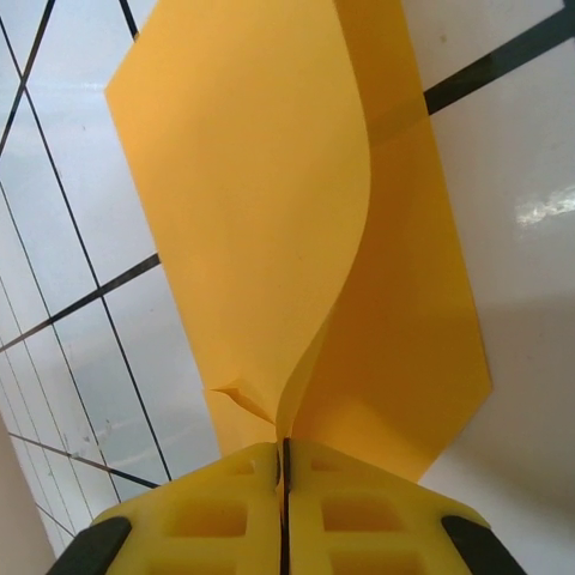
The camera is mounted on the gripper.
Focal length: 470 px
The sideways and vertical offset from the gripper's axis to the orange-yellow paper @ [272, 120] is 3 millimeters left and 60 millimeters up.
The orange-yellow paper @ [272, 120] lies at roughly 102 millimeters from the camera.
